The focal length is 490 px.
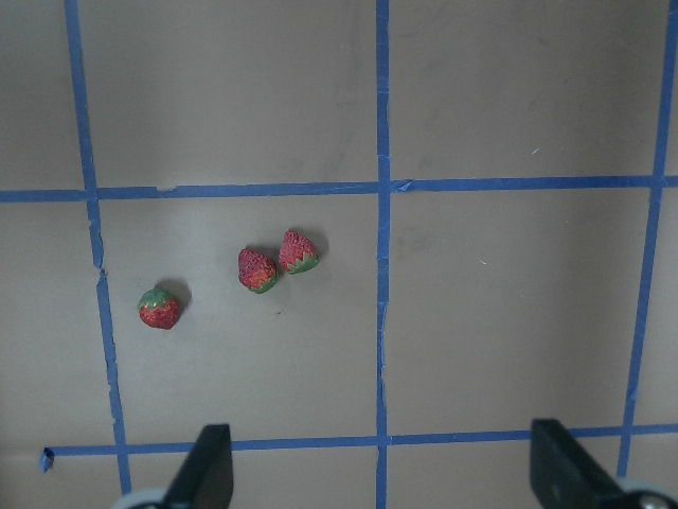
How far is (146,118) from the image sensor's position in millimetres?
395

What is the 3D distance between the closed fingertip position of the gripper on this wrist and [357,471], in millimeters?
340

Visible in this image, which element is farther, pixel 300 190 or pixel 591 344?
pixel 591 344

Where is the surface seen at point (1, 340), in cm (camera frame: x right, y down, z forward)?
(-29.7, 7.4, 42.9)

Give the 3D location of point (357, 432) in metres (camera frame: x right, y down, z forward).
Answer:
(0.016, 0.164, 0.459)

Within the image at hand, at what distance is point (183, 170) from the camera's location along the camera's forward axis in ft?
1.329

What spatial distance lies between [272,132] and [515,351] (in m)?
0.289

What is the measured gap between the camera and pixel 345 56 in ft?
1.281

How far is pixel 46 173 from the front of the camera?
1.317 ft

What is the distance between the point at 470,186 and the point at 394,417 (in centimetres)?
22.1

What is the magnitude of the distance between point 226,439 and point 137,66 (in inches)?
13.56

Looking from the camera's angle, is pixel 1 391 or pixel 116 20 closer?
pixel 116 20

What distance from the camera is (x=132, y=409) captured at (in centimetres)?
44.7

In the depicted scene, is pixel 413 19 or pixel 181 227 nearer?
pixel 413 19

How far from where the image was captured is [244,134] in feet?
1.314

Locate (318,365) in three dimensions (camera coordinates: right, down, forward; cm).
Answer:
(-2.0, 9.8, 44.4)

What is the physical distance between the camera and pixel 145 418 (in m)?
0.449

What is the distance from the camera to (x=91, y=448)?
1.485 feet

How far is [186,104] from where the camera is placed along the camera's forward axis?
394 mm

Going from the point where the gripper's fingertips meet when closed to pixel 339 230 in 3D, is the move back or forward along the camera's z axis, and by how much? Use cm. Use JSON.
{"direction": "forward", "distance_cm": 26.0}

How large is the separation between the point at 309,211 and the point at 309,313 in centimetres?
9.0

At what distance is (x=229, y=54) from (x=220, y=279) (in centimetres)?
18.4

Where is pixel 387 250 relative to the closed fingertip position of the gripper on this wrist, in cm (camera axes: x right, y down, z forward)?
(2.8, -6.3, 26.4)

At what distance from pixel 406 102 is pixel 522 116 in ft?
0.319

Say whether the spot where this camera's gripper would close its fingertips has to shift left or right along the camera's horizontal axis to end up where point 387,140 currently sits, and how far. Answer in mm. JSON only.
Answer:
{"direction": "right", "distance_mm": 26}
